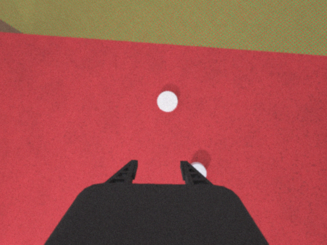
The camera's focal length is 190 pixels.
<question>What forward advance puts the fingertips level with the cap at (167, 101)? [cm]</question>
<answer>30 centimeters</answer>
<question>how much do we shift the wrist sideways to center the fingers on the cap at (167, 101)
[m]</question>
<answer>Right 0.02 meters</answer>
